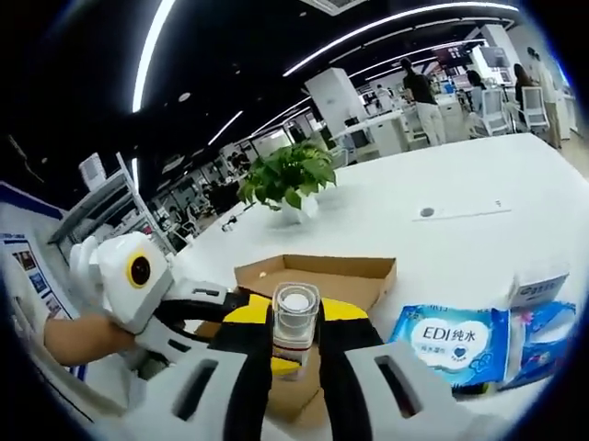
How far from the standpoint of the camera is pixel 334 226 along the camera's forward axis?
610 mm

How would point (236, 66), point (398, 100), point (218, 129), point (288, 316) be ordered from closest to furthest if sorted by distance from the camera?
1. point (288, 316)
2. point (236, 66)
3. point (398, 100)
4. point (218, 129)

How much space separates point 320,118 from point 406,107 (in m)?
3.589

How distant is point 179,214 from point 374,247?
599.5cm

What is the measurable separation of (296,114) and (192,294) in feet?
20.358

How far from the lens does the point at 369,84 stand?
494.0 cm

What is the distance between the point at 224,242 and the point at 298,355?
1.011 meters

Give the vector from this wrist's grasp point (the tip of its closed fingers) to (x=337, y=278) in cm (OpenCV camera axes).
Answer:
(7.5, 7.2, 25.4)

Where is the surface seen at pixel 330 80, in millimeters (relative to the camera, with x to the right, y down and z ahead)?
(992, -3843, 4398)

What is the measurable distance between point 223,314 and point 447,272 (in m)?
0.355

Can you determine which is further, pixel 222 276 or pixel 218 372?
pixel 222 276

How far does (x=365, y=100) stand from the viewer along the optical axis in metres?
5.011

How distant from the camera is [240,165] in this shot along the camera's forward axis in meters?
5.613

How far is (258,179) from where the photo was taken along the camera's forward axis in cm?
66.0

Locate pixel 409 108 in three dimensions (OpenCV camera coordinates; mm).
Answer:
(1629, -1557, 2116)

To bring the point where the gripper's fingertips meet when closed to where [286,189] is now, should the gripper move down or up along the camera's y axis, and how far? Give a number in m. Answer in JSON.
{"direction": "up", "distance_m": 0.147}

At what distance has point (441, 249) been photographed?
309 mm

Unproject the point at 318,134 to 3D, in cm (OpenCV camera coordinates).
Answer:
(70.3, -248.4, 543.8)

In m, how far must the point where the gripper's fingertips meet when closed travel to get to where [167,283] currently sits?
0.132

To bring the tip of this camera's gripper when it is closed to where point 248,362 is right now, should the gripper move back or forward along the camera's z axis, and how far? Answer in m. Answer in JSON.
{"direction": "back", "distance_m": 0.075}

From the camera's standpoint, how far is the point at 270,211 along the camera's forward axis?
108.7 cm

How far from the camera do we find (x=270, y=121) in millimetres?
5488

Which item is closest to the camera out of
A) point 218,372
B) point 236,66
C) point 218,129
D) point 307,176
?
point 218,372

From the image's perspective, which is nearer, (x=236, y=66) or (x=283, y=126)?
(x=236, y=66)

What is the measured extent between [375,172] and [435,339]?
2.596 ft

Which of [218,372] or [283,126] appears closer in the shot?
[218,372]

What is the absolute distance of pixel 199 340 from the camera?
11.4cm
